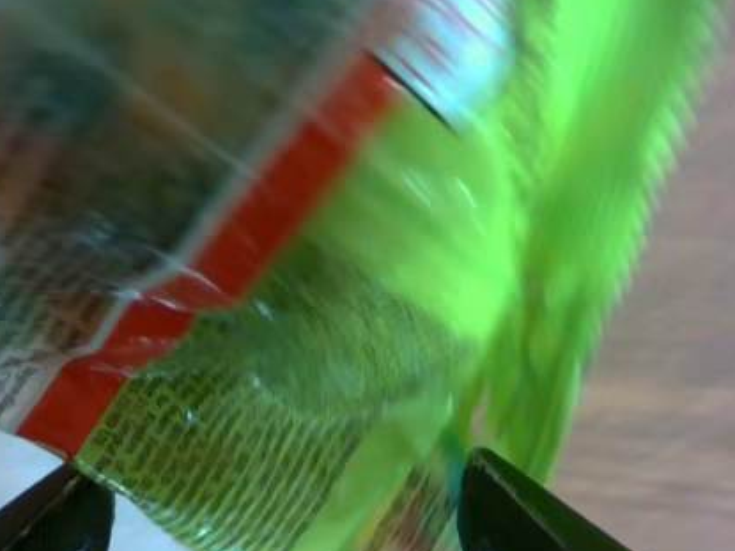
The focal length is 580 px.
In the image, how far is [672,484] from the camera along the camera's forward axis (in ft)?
0.531

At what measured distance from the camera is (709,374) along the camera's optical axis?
152 millimetres

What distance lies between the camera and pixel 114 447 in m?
0.092

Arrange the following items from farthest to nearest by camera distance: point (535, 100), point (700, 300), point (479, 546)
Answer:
1. point (700, 300)
2. point (535, 100)
3. point (479, 546)

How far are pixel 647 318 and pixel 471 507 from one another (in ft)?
0.241

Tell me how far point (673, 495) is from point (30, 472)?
16.0 centimetres

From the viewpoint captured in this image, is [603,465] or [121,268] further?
[603,465]

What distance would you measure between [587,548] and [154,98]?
9.4cm

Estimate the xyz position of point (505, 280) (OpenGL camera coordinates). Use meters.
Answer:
(0.029, -0.001, -0.130)

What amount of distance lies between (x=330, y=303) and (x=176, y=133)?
0.044 m

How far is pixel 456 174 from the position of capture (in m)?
0.119

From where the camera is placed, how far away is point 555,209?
0.129m

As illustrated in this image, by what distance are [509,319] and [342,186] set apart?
0.050 meters

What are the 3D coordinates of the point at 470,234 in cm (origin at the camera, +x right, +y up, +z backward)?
(2.1, 0.8, -12.4)

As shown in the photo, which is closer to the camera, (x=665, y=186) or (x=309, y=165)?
(x=309, y=165)

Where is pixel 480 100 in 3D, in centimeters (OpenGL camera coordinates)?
(2.1, 3.4, -11.5)

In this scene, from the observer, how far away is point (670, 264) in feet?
0.455

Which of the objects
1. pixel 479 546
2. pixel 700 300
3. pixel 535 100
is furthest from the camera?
pixel 700 300

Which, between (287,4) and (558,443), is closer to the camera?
(287,4)

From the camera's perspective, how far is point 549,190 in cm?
12.7

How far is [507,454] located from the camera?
0.474ft

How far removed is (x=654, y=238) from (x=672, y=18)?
1.76 inches

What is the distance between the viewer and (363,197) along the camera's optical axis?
0.114 meters
